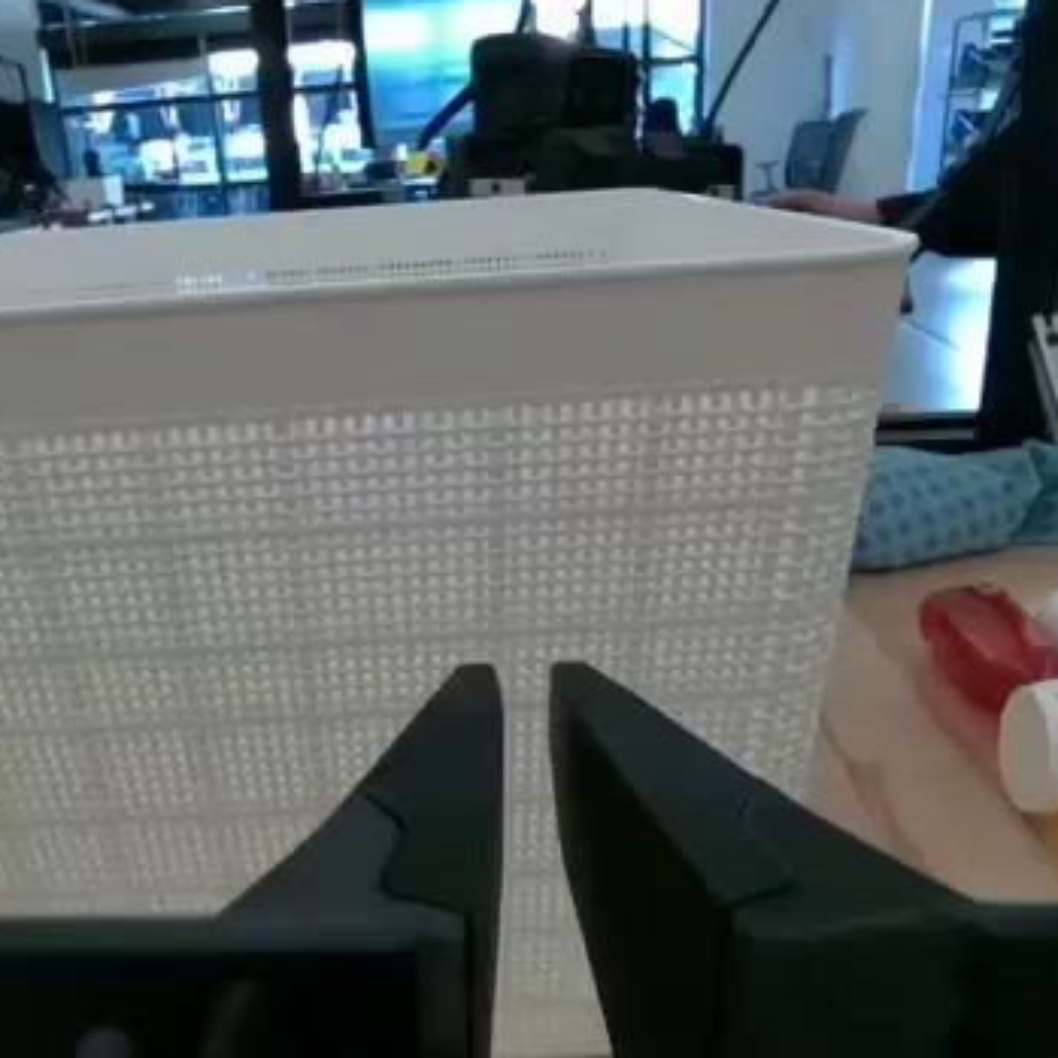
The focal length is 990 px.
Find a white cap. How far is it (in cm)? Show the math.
Pixel: (1038, 750)
Edges: (1027, 810), (1048, 681)
Apparent size = √((1048 - 1027)² + (810 - 681)²) = 131 px
Physical size ≈ 4.8 cm
Distance from the camera = focal length · physical size / apparent size = 990 · 4.8 / 131 = 36.3 cm
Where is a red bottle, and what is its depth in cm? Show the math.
Pixel: (998, 653)
Edges: (951, 685), (1026, 614)
Apparent size = √((1026 - 951)² + (685 - 614)²) = 103 px
Physical size ≈ 4.7 cm
Distance from the camera = focal length · physical size / apparent size = 990 · 4.7 / 103 = 45.2 cm
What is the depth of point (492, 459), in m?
0.161
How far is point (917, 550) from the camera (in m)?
0.564
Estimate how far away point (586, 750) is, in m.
0.087
